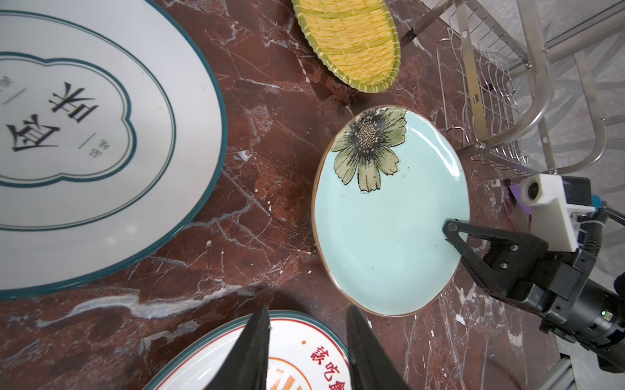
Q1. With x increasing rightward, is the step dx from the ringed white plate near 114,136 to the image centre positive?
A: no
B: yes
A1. B

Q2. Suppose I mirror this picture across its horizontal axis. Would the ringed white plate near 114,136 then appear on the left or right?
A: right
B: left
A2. B

